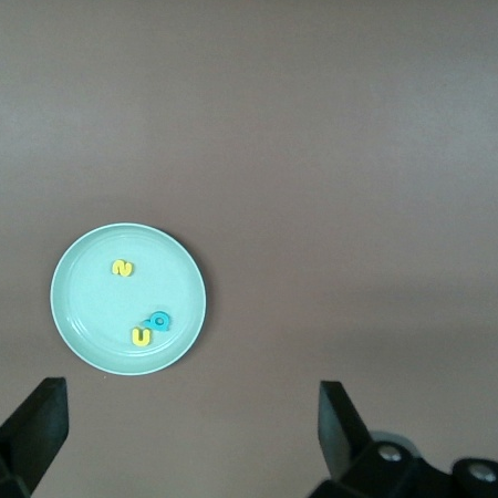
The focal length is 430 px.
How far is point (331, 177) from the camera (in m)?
0.55
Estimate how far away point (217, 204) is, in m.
0.56
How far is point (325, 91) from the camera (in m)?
0.54
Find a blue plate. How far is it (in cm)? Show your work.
Position in the image: (97, 304)
Edges: (51, 299), (205, 299)
Apparent size = 205 - 51 = 154 px
Actual size ≈ 19.8 cm
Distance from the camera = focal length * actual size / apparent size = 430 * 19.8 / 154 = 55.3 cm
